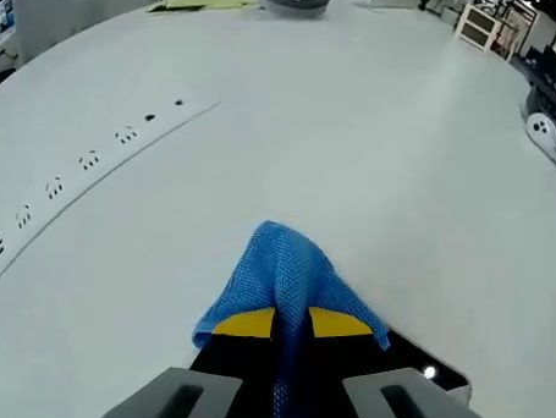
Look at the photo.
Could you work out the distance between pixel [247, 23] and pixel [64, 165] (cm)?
39.6
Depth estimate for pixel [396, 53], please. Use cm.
38.7
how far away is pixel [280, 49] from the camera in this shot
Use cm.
32.2
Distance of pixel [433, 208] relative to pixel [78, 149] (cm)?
32.9
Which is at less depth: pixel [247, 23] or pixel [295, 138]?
pixel [295, 138]
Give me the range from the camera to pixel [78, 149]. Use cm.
19.0
